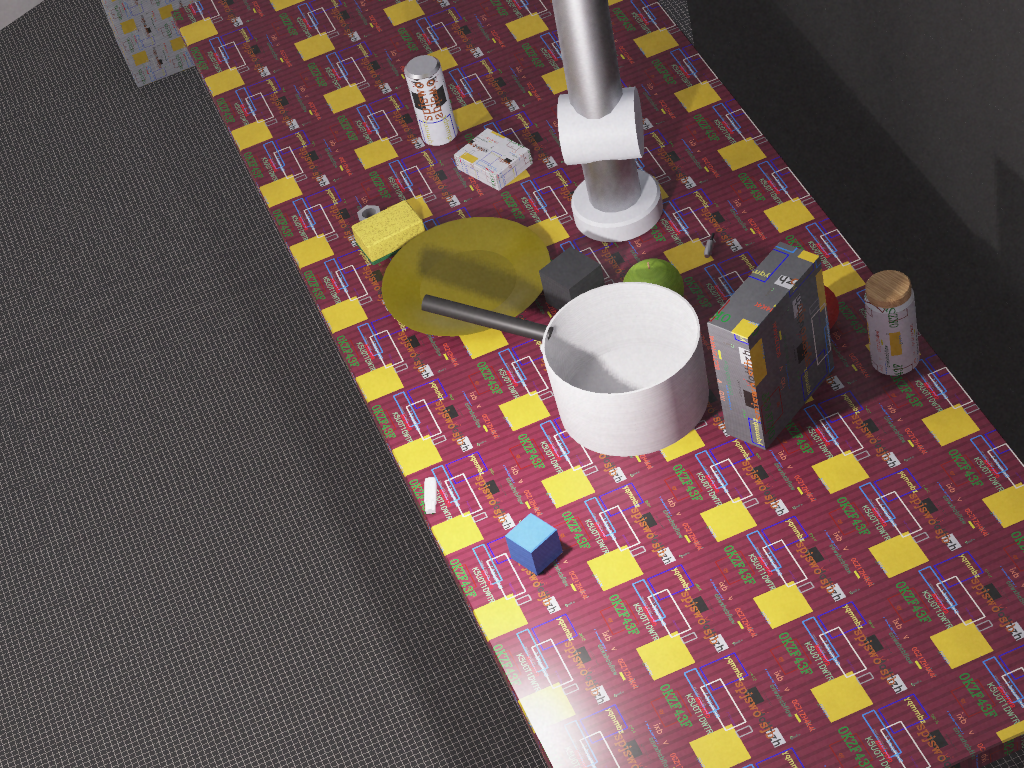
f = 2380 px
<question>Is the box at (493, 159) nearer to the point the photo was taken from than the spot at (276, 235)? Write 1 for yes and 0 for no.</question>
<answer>1</answer>
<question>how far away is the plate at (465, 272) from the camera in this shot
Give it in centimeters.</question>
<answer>328 cm</answer>
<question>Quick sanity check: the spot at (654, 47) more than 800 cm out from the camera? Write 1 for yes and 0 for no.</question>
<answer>0</answer>
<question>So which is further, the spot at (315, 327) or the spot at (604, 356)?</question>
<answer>The spot at (315, 327)</answer>
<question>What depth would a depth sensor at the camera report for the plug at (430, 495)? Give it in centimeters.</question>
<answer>299 cm</answer>
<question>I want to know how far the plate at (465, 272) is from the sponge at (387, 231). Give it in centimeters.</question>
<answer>13 cm</answer>
